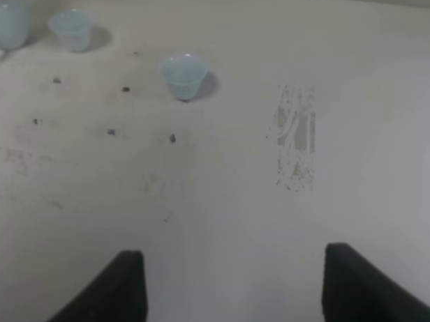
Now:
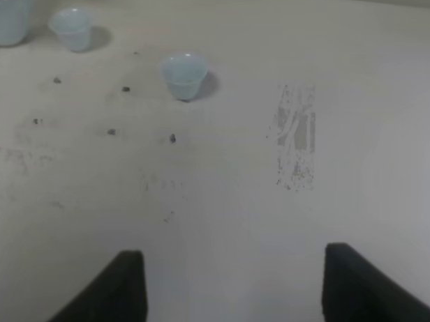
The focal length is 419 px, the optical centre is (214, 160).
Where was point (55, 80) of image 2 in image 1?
[55, 80]
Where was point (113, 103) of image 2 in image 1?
[113, 103]
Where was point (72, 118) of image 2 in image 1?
[72, 119]
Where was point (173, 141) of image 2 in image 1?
[173, 141]
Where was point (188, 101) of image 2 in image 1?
[187, 101]
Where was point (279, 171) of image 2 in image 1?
[279, 171]
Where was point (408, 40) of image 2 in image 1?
[409, 40]
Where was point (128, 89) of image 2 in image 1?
[128, 89]
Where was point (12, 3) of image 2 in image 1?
[12, 3]
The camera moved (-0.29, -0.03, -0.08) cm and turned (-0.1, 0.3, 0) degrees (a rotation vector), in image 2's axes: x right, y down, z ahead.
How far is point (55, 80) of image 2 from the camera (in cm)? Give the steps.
Same point in image 1: (55, 80)
Lens distortion: small
Without the rotation = (55, 80) rotated by (0.1, -0.3, 0) degrees = (52, 79)
Parallax in x = 52 - 55 = -3 px, too small to triangulate
Depth by eye ≈ 56.0 cm
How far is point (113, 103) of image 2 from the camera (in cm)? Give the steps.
Same point in image 1: (113, 103)
Lens distortion: small
Without the rotation = (113, 103) rotated by (0.1, -0.3, 0) degrees = (111, 102)
Parallax in x = 111 - 113 = -2 px, too small to triangulate
Depth by eye ≈ 53.3 cm
